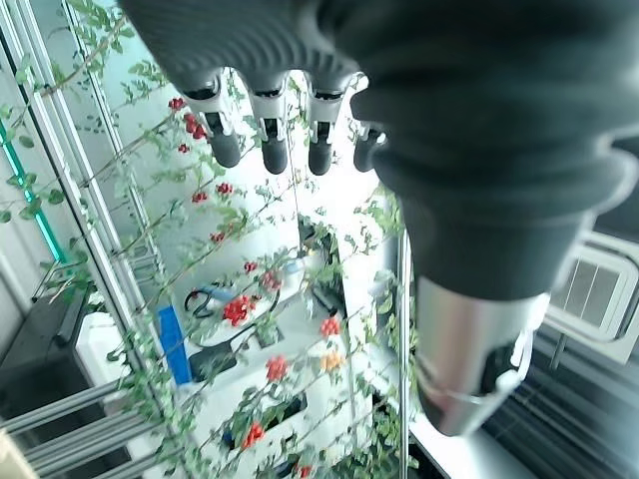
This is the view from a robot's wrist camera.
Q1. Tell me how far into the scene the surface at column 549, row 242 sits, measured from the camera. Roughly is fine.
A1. About 66 mm

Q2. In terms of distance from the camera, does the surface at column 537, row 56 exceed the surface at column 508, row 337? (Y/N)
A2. N

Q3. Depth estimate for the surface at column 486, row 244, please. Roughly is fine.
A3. About 69 mm

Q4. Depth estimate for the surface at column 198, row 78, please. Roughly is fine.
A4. About 93 mm

